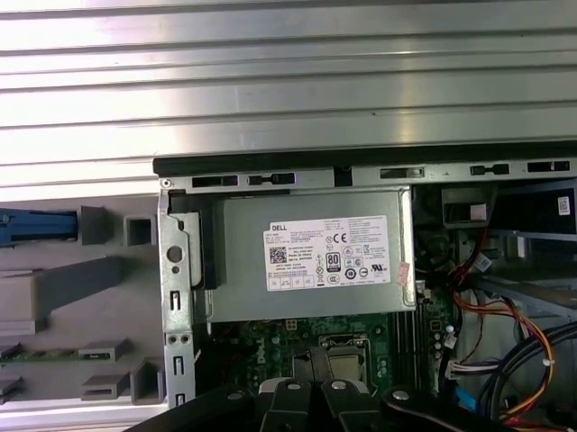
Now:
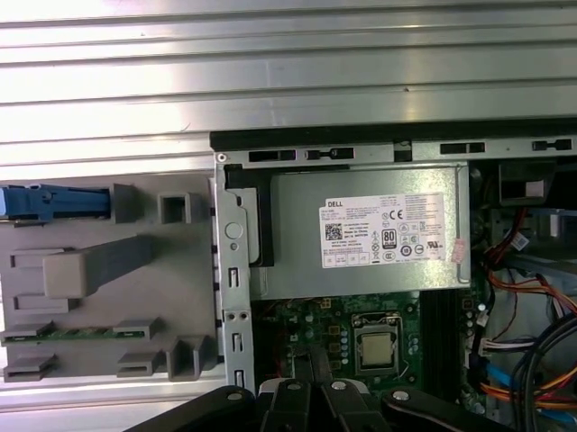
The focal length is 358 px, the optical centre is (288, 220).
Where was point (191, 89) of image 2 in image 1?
[161, 114]
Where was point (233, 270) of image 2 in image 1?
[174, 293]
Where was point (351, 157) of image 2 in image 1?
[292, 182]
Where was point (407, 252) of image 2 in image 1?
[352, 275]
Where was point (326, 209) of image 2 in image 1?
[271, 232]
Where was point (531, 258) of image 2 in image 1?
[496, 280]
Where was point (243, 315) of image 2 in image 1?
[185, 338]
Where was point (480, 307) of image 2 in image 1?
[449, 328]
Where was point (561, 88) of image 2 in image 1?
[523, 112]
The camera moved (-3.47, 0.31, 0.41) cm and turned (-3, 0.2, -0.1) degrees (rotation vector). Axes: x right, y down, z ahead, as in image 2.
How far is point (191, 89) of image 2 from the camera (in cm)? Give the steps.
Match in image 1: (161, 114)
Lens distortion: small
Without the rotation = (161, 114) rotated by (3, -0.2, 0.1) degrees = (158, 93)
Shift in x = 158 - 191 = -33 px
Pixels from centre = 158 - 288 = -130 px
Depth = (focal length · move right - pixels from centre · move ahead) / shift = (358 · (-3.47) - (-130) · 0.41) / (-33) = (-1242.26 - (-53.3)) / (-33) = -1188.96 / (-33) = 36.0 cm
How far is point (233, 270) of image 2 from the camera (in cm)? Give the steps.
Match in image 1: (174, 293)
Lens distortion: small
Without the rotation = (174, 293) rotated by (3, -0.2, 0.1) degrees = (174, 274)
Shift in x = 174 - 233 = -59 px
Pixels from centre = 174 - 288 = -114 px
Depth = (focal length · move right - pixels from centre · move ahead) / shift = (358 · (-3.47) - (-114) · 0.41) / (-59) = (-1242.26 - (-46.74)) / (-59) = -1195.52 / (-59) = 20.3 cm
